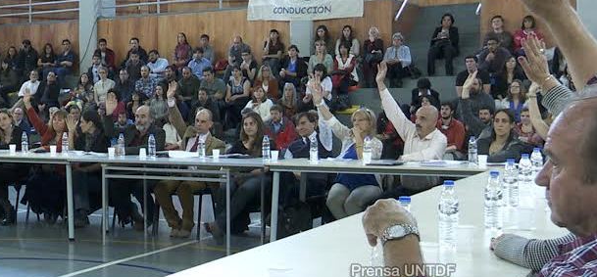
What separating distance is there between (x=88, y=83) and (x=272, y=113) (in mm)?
5050

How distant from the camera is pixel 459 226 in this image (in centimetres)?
292

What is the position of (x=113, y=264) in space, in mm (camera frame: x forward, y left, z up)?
(5683, 1296, -885)

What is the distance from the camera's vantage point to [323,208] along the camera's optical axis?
651 cm

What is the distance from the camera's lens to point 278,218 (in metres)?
6.36

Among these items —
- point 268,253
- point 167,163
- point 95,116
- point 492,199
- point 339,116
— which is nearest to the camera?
point 268,253

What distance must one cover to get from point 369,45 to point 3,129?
4697 millimetres

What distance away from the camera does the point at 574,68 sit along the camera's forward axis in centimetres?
200

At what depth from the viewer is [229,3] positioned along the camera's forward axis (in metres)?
13.2

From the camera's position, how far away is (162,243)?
6610 mm

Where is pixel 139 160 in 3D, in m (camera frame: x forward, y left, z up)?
(6.65, 1.30, -0.18)

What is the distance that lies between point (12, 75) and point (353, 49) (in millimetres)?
6006

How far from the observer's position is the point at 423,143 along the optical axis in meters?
6.44

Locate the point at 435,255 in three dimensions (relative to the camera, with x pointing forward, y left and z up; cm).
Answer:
(241, -40, -34)

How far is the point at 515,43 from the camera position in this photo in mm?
9917

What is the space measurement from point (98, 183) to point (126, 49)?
6.45m

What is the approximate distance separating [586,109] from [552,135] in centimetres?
8

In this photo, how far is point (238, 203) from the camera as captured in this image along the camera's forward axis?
6.55 metres

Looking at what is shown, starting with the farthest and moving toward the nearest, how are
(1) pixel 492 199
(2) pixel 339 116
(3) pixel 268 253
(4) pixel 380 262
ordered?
1. (2) pixel 339 116
2. (1) pixel 492 199
3. (3) pixel 268 253
4. (4) pixel 380 262

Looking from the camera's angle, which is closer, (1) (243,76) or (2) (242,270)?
(2) (242,270)

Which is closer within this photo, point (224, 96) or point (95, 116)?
point (95, 116)

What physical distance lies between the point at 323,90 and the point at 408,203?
24.0 feet
